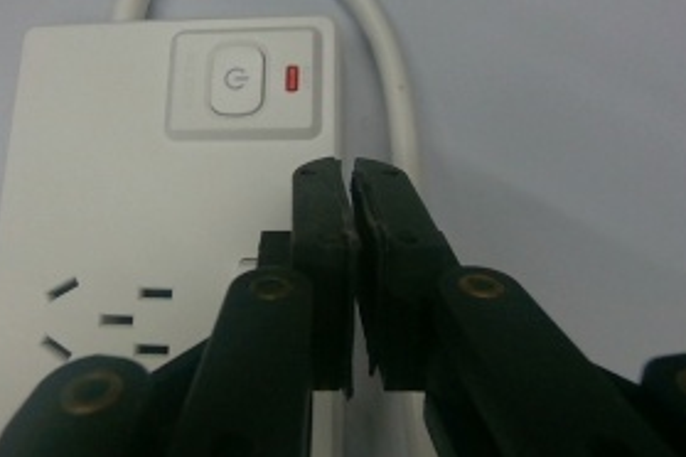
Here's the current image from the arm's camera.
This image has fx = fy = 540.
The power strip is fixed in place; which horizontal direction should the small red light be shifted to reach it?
left
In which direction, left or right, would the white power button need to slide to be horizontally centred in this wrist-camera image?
right
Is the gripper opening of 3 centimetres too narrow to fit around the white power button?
no
